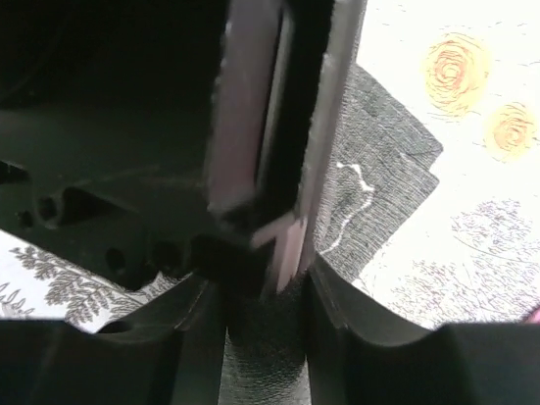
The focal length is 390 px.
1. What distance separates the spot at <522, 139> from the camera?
Around 176 mm.
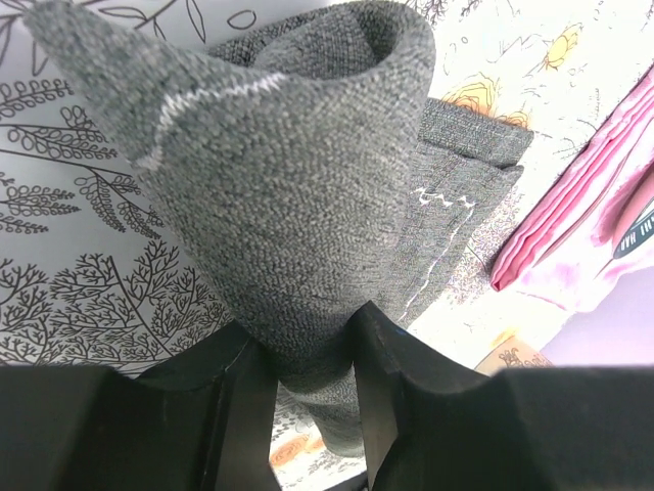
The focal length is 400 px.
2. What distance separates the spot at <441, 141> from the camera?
Around 146 mm.
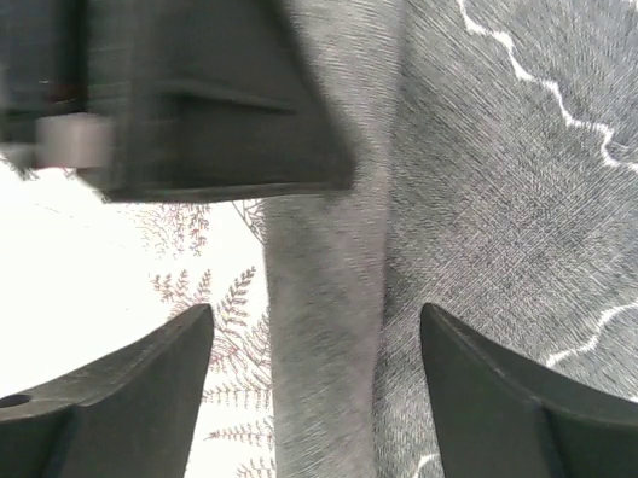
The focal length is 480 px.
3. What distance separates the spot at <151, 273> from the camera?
Around 214 mm.
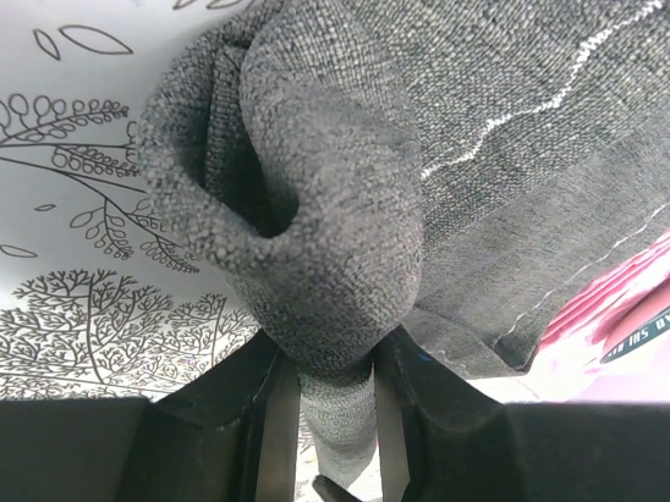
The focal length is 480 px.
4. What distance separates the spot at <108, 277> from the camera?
Around 105 mm.
